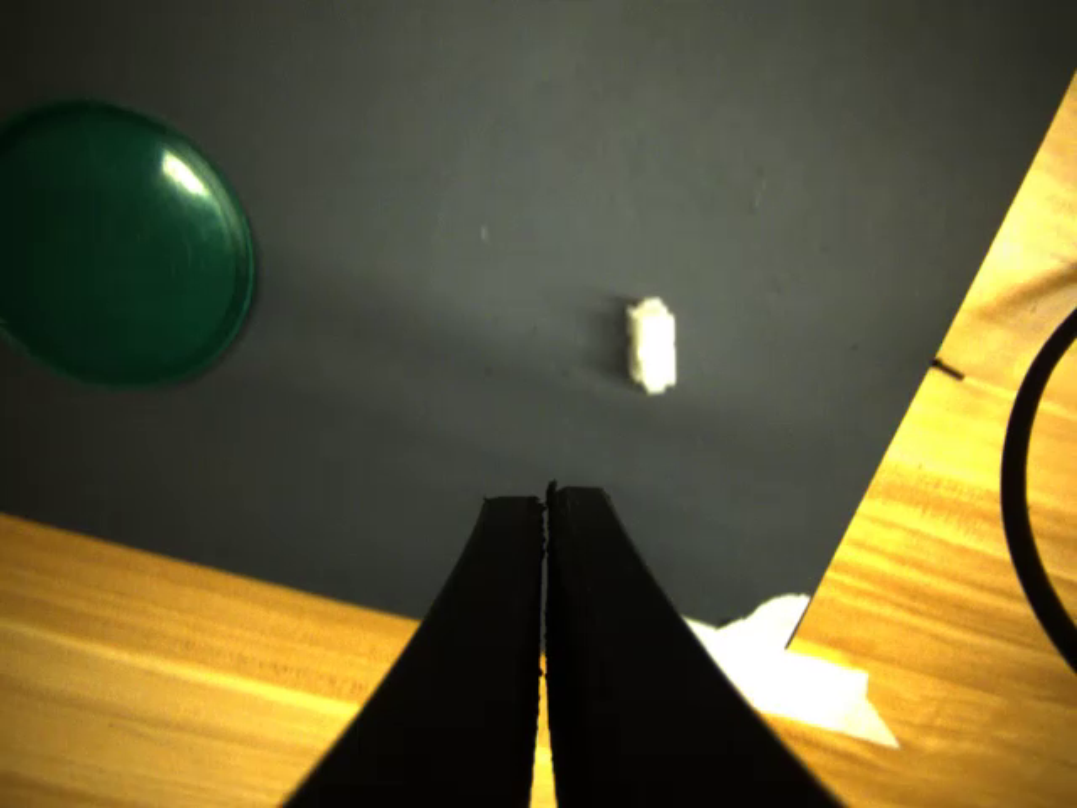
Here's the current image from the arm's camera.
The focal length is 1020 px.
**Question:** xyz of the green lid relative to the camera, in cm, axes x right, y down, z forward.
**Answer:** (-10.5, -4.2, 26.1)

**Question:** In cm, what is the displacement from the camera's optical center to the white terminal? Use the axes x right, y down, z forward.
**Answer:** (2.9, -1.9, 26.6)

